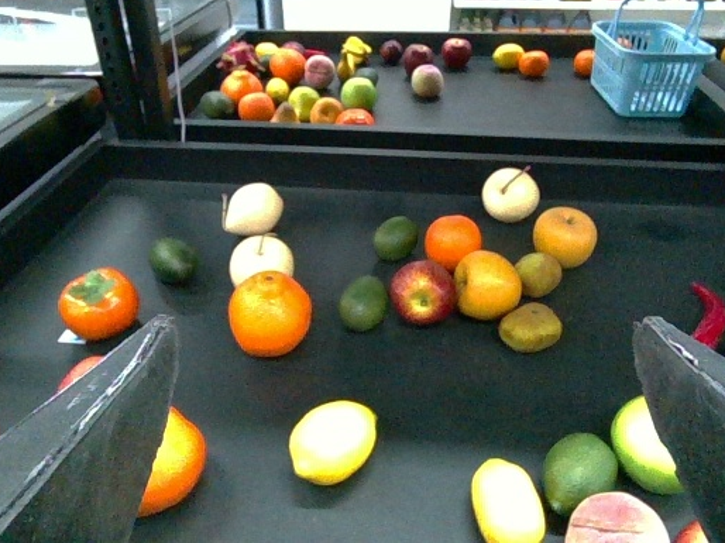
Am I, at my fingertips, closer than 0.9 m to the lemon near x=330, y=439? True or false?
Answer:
True.
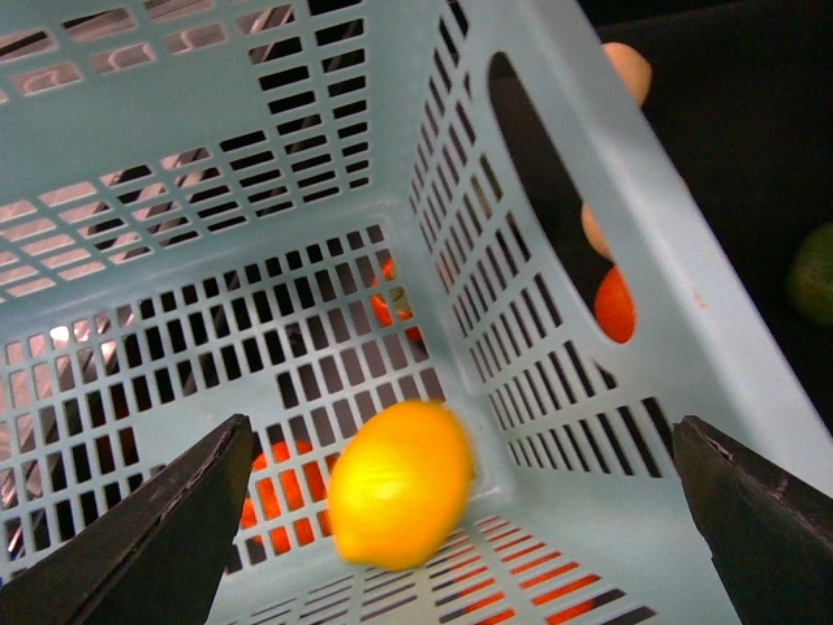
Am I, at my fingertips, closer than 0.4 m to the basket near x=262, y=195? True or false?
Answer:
True.
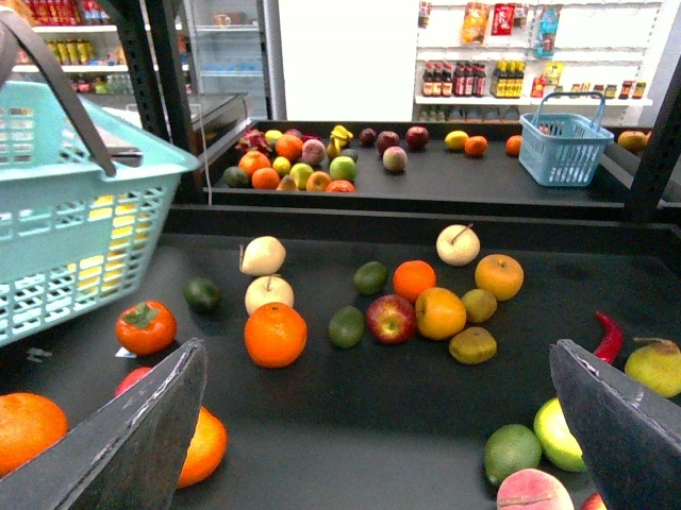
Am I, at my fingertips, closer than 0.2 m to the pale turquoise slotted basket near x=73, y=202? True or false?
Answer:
False.
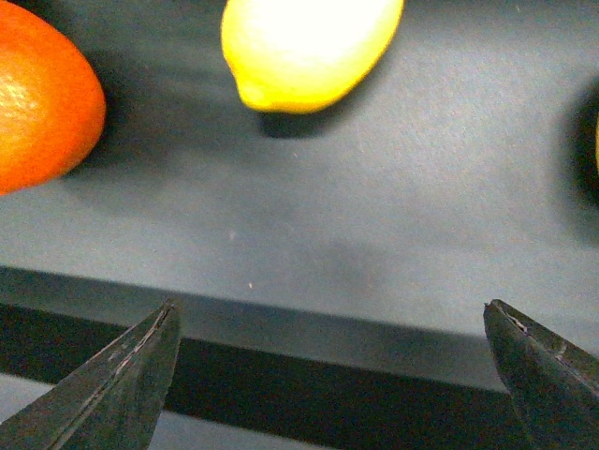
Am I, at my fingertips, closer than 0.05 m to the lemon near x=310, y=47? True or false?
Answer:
False.
